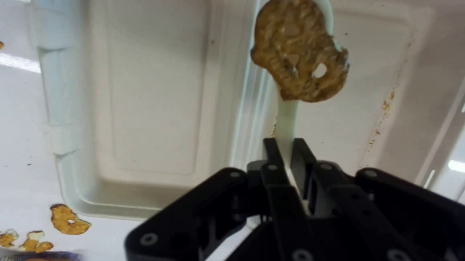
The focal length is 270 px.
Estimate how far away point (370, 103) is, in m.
0.245
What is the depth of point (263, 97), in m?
0.224
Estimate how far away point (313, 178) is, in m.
0.125
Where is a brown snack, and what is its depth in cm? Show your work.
Position in the image: (304, 46)
Endpoints: (267, 69), (327, 31)
Size in pixels = sqrt((327 - 267)^2 + (69 - 31)^2) = 71 px
Physical size: about 3.5 cm
Distance = focal length * physical size / size in pixels = 270 * 3.5 / 71 = 13.3 cm
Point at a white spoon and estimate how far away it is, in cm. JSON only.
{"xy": [287, 123], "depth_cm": 16.3}
